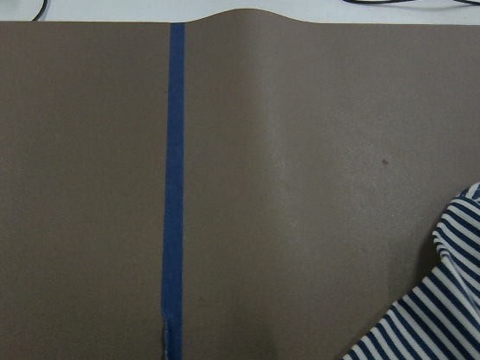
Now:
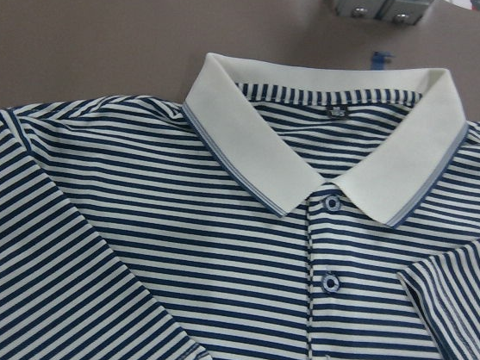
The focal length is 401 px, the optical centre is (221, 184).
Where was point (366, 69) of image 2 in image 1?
out of view
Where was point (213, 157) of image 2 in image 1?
out of view
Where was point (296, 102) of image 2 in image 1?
out of view
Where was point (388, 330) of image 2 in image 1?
out of view
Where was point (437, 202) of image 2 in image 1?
out of view
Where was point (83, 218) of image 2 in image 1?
out of view
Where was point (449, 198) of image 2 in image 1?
out of view
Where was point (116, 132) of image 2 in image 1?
out of view
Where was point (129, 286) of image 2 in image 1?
out of view
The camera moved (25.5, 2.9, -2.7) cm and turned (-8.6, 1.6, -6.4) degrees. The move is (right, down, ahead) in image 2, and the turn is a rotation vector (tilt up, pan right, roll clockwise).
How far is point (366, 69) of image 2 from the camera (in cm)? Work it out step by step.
Same point in image 1: out of view, so can't triangulate
Estimated depth: about 29.2 cm
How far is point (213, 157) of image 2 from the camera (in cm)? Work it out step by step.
Same point in image 1: out of view, so can't triangulate
Estimated depth: about 25.1 cm
